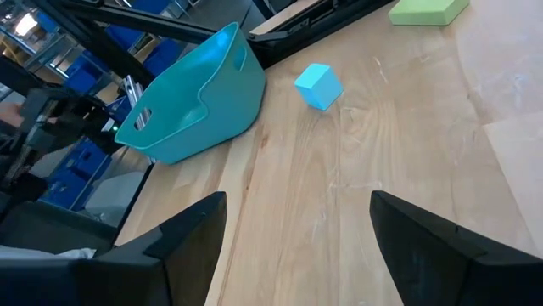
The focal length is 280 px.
[request] How much space is there between your fingertips and the green block located at [439, 17], in m? Number only.
[reply] 0.227
[request] Tell me how the hand must move, in its own frame, to be at the light blue block located at [317, 83]. Use m.
[reply] right: 0.030 / up: 0.027 / forward: 0.160
[request] distance left right from fingers to the teal bin located at [208, 103], in m?
[reply] left: 0.077
[request] Measured only along the gripper's pointing direction, how far away from the fingertips is the teal bin located at [208, 103], in m? Number only.
[reply] 0.190
[request] How far up or down in the gripper frame must the TCP shift to be aligned with the teal bin located at [208, 103], in m?
[reply] up: 0.004
